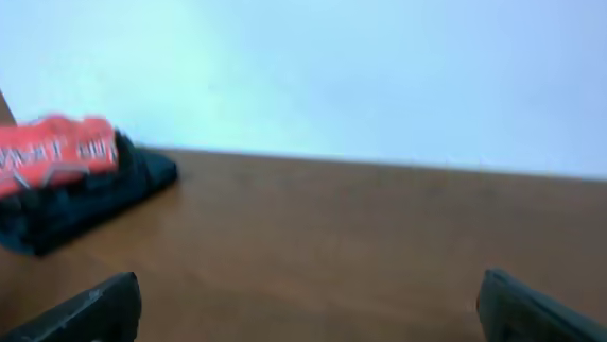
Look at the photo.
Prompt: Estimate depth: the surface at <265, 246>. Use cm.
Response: around 48 cm

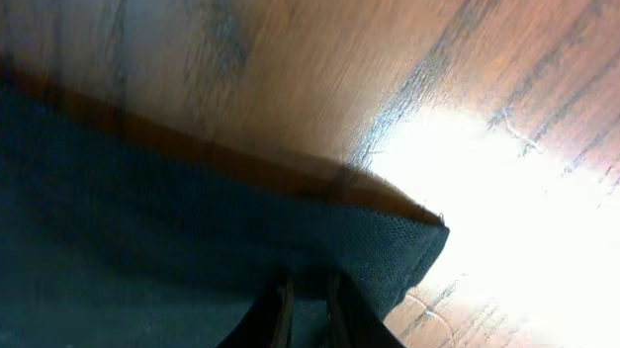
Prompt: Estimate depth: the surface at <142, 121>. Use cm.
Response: around 8 cm

